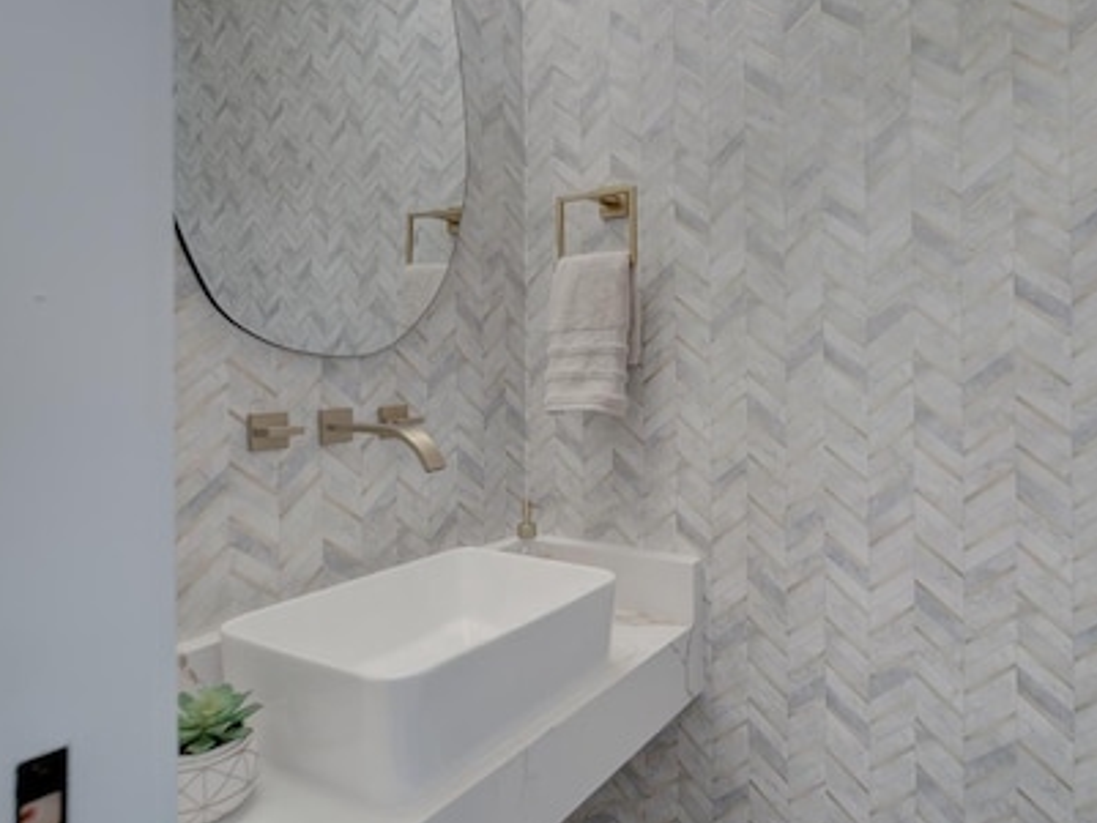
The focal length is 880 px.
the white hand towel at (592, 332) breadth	4.6 inches
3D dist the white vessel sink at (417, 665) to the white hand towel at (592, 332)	18.5 inches
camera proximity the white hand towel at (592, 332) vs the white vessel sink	the white vessel sink
